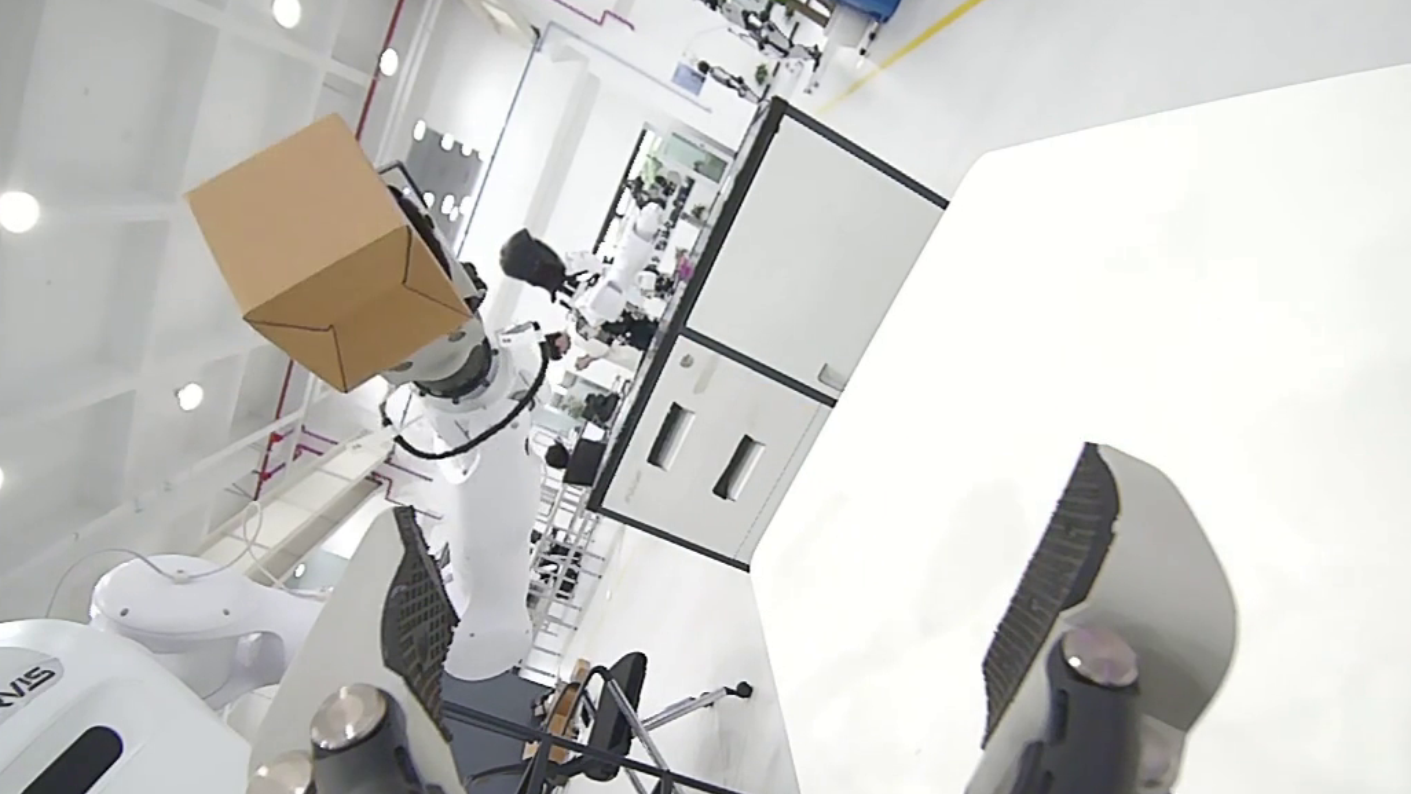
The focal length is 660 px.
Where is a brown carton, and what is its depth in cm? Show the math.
Position in the image: (319, 259)
Edges: (240, 308), (404, 214)
Span in pixels = √((404 − 240)² + (308 − 214)²) = 189 px
Physical span ≈ 7.9 cm
Depth = focal length × physical span / span in pixels = 660 × 7.9 / 189 = 27.6 cm
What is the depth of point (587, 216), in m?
5.786
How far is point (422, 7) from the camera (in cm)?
516.0
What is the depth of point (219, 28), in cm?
359.8
